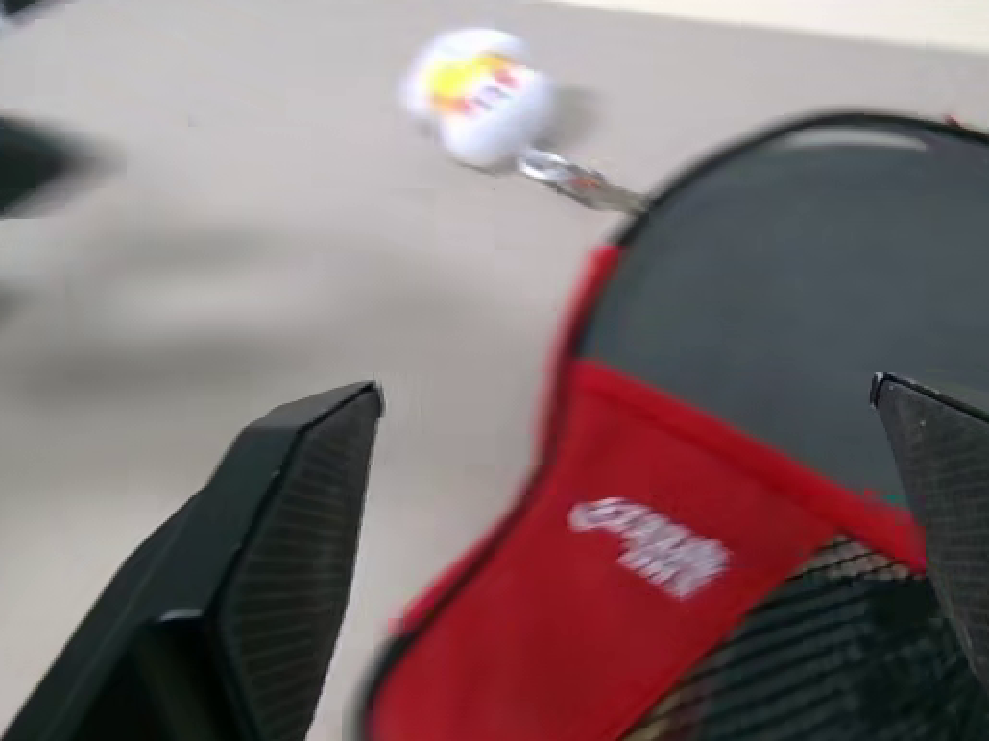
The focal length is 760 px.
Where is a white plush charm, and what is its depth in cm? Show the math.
Position in the image: (473, 91)
Opposite edges: (430, 43), (532, 145)
Span in pixels = √((532 - 430)² + (145 - 43)²) = 144 px
Physical span ≈ 6.3 cm
Depth = focal length × physical span / span in pixels = 760 × 6.3 / 144 = 33.2 cm
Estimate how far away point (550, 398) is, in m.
0.228
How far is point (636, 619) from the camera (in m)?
0.172
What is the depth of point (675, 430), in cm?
20.4
